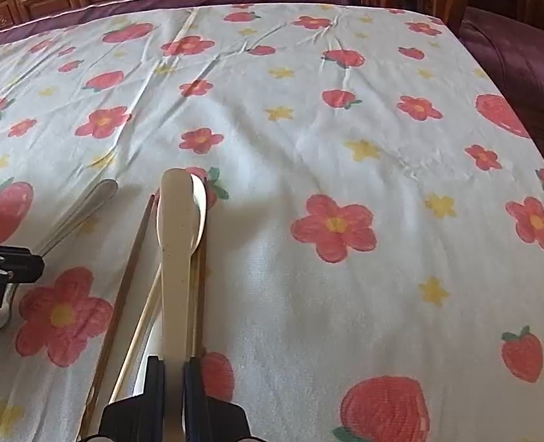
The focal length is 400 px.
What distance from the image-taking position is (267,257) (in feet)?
0.788

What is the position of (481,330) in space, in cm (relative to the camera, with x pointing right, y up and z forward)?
(12.8, -5.8, 20.7)

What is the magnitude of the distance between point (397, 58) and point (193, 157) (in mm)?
295

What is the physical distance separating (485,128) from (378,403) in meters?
0.290

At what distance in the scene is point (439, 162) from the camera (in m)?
0.304

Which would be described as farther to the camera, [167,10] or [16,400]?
[167,10]

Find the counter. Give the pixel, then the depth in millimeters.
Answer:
[304,109], 351 millimeters

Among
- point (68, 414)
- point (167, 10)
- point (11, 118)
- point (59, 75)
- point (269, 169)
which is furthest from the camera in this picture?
point (167, 10)

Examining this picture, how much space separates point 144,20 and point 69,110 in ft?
0.916

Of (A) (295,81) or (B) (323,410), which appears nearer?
(B) (323,410)

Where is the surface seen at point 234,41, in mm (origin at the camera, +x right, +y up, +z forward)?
(-35, 228, 468)

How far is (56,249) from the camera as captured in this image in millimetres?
246

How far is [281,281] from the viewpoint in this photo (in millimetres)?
229

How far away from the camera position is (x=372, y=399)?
7.14 inches

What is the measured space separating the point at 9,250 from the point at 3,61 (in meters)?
0.540

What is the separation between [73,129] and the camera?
13.78 inches

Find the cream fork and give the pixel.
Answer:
(178, 250)

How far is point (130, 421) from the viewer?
0.264 ft

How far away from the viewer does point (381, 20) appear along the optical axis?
20.84 inches
